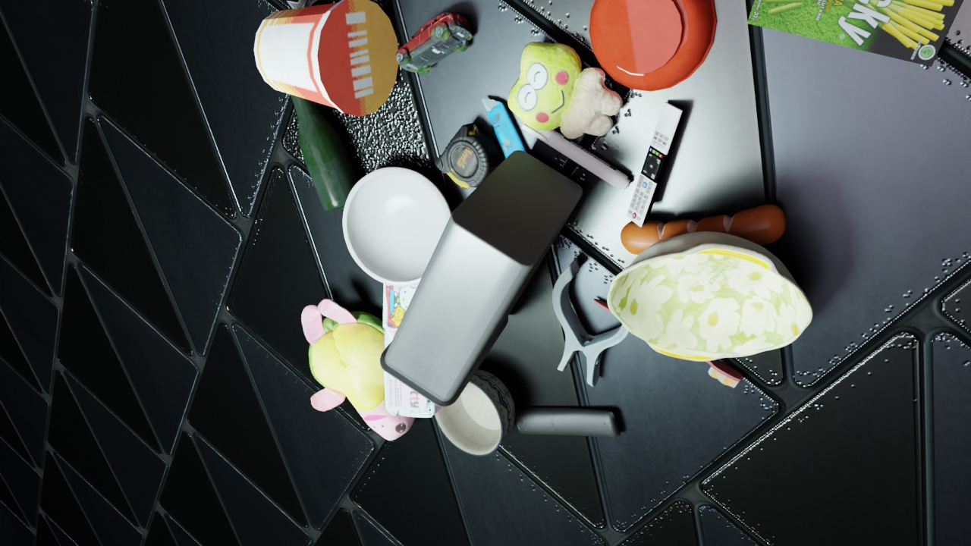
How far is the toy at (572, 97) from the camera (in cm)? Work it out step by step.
Edge pixels: (507, 100), (622, 100)
Real size across the view ~ 11.8 cm
Size in the image = 622 - 507 = 115 px
Focal length ~ 700 px
Depth = focal length * real size / size in the image = 700 * 11.8 / 115 = 71.8 cm
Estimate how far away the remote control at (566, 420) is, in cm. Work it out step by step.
Edge pixels: (516, 421), (617, 424)
Real size across the view ~ 13.2 cm
Size in the image = sqrt((617 - 516)**2 + (424 - 421)**2) = 101 px
Depth = focal length * real size / size in the image = 700 * 13.2 / 101 = 91.5 cm
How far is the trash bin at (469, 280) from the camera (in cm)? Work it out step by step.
Edge pixels: (545, 163), (411, 388)
Real size across the view ~ 28.5 cm
Size in the image = sqrt((545 - 411)**2 + (388 - 163)**2) = 262 px
Depth = focal length * real size / size in the image = 700 * 28.5 / 262 = 76.1 cm
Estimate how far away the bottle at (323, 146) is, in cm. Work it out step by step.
Edge pixels: (293, 96), (339, 209)
Real size across the view ~ 15.5 cm
Size in the image = sqrt((339 - 293)**2 + (209 - 96)**2) = 122 px
Depth = focal length * real size / size in the image = 700 * 15.5 / 122 = 88.9 cm
